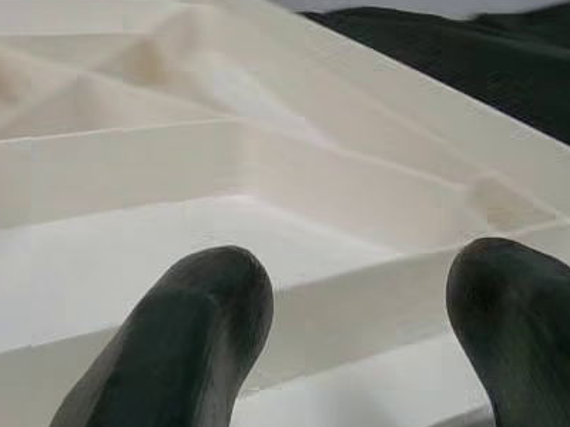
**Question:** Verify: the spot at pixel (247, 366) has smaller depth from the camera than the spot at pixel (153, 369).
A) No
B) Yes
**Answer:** A) No

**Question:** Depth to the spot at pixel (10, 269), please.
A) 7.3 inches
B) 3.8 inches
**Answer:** A) 7.3 inches

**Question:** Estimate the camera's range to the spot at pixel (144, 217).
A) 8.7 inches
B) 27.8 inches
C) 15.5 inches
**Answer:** A) 8.7 inches

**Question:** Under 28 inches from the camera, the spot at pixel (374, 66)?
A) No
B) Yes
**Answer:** B) Yes

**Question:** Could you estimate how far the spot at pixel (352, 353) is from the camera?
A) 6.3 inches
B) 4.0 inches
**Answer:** A) 6.3 inches

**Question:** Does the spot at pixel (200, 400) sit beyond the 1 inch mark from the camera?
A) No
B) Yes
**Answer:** B) Yes

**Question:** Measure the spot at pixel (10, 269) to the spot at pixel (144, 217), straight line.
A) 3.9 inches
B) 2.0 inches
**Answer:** B) 2.0 inches

